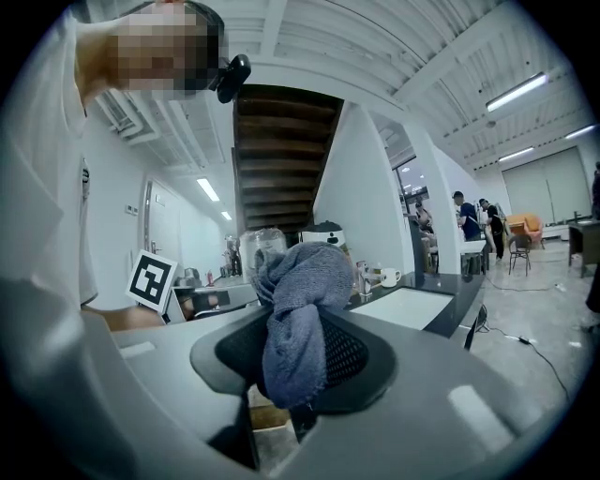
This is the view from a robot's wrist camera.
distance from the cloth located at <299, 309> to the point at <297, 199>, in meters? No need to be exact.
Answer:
2.31 m
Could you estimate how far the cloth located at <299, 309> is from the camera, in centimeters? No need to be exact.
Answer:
9 cm
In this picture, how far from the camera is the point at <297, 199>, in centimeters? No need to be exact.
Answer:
230 cm
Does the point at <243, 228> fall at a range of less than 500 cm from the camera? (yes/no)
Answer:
yes
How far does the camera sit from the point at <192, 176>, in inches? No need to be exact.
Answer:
80 in
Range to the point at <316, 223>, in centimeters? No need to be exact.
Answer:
267 cm
